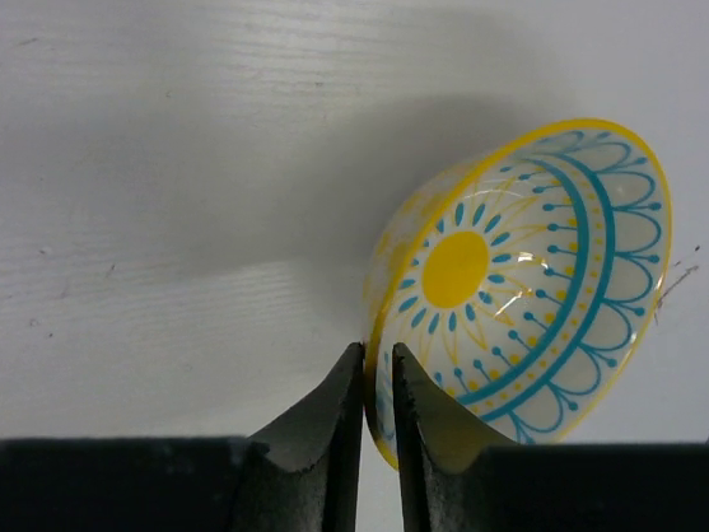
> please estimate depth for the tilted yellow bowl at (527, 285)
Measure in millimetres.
Around 200 mm.
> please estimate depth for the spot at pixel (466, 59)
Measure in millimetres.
Around 168 mm.
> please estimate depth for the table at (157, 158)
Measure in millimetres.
Around 152 mm.
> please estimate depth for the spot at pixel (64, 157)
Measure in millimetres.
Around 145 mm.
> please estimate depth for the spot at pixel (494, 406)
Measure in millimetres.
Around 194 mm.
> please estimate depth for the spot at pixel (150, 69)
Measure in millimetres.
Around 142 mm.
